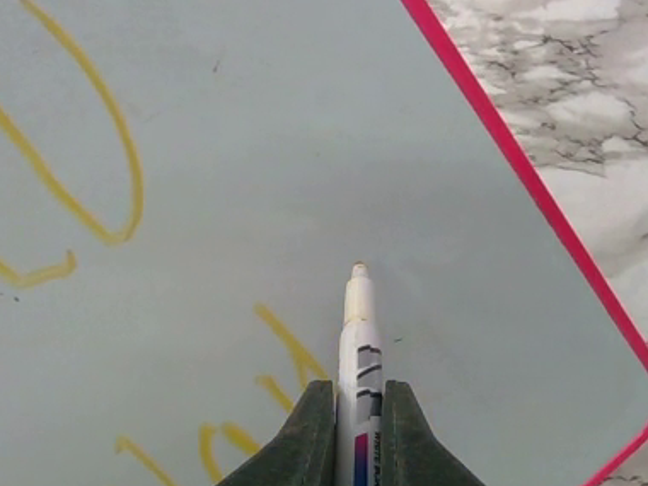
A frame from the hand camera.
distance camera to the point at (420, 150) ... 20.1 centimeters
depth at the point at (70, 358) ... 19.6 centimeters
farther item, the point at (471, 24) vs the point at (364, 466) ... The point at (471, 24)
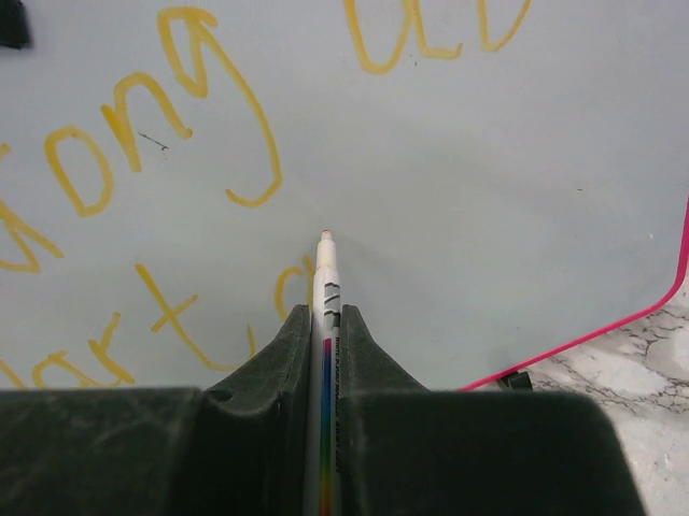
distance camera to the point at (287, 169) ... 17.3 centimeters
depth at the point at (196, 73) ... 14.6 centimeters
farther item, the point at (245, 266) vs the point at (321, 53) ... The point at (245, 266)
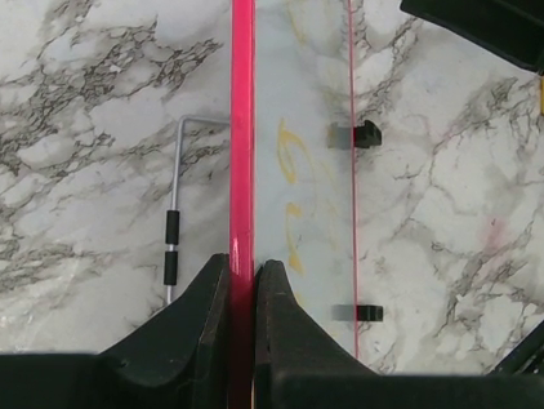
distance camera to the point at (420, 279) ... 45.3 centimeters
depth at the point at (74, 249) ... 37.0 centimeters
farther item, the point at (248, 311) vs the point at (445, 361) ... The point at (445, 361)
